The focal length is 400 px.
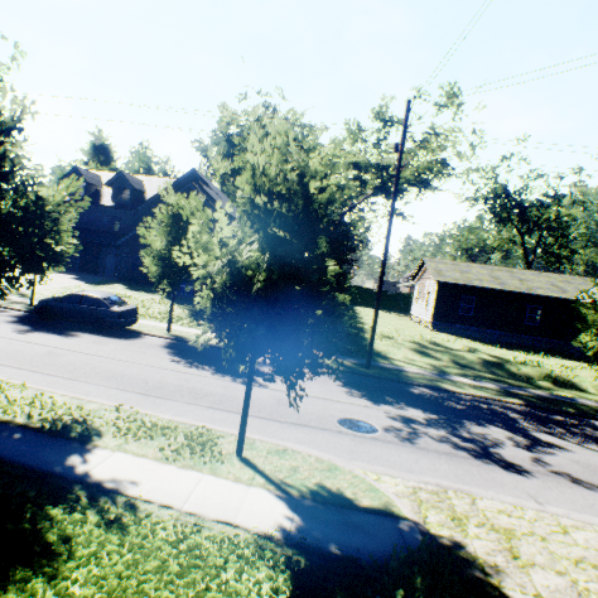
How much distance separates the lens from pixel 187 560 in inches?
199

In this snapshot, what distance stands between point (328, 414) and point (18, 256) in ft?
30.0

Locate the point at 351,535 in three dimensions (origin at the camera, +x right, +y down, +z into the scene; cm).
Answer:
(75, 355, 633)

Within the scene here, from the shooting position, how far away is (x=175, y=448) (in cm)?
782

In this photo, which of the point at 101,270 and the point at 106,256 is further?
the point at 101,270

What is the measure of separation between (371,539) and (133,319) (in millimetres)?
15345

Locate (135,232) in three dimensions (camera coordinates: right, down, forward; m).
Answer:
(-14.73, -5.94, 34.62)

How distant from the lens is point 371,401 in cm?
1398

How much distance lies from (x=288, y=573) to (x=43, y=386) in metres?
8.28

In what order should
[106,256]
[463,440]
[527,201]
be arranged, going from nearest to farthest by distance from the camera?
[463,440] → [106,256] → [527,201]

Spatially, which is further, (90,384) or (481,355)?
(481,355)

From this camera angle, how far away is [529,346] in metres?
35.1

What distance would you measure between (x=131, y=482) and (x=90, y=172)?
137 ft

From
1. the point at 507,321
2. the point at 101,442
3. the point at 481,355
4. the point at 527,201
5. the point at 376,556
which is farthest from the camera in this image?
the point at 527,201

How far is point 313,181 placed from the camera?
22.3ft

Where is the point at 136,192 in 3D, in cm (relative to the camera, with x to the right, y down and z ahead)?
(-1646, -1077, 3886)

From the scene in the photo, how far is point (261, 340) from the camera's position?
25.8 ft

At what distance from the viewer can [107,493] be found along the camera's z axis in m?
6.08

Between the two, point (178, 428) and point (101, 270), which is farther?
point (101, 270)

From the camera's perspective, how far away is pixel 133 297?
28.9m

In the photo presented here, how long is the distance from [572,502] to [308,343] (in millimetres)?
6371

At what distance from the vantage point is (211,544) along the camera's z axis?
17.8 ft

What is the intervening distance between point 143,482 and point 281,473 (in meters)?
2.55
